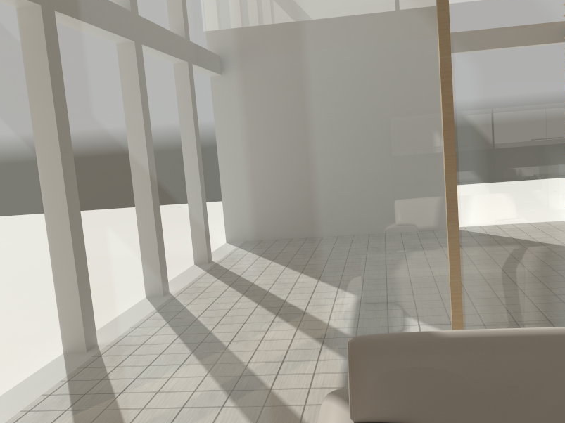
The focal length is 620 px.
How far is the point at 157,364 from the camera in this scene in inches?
124

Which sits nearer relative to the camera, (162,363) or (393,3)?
(393,3)

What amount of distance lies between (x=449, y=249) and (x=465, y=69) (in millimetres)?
800

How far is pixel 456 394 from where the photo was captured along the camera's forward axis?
2.01 metres

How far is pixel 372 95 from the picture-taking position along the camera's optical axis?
282cm

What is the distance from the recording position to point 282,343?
119 inches

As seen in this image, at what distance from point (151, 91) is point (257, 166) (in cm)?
61

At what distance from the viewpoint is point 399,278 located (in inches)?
114

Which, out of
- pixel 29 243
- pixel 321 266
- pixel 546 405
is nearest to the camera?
pixel 546 405

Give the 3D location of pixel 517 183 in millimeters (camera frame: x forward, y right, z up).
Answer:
(2744, 1042, 126)

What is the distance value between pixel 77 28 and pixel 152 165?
0.73 m

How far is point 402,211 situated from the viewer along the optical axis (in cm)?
286

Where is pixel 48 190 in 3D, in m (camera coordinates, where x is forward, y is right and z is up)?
(3.12, -1.16, 0.11)

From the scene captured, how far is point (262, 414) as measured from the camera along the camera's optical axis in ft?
10.1

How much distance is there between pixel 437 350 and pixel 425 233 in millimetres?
886

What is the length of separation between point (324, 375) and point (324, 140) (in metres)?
1.14

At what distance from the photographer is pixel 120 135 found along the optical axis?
9.94 feet

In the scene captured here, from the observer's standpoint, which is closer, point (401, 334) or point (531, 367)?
point (531, 367)

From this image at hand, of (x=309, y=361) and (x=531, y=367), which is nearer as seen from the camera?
(x=531, y=367)

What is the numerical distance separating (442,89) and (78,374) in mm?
2283

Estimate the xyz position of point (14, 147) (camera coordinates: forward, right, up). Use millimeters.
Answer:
(3122, -1320, 316)

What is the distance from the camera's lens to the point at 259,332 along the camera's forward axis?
304cm

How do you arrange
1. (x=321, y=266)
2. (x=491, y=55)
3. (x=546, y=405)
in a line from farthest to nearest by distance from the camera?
(x=321, y=266) > (x=491, y=55) > (x=546, y=405)
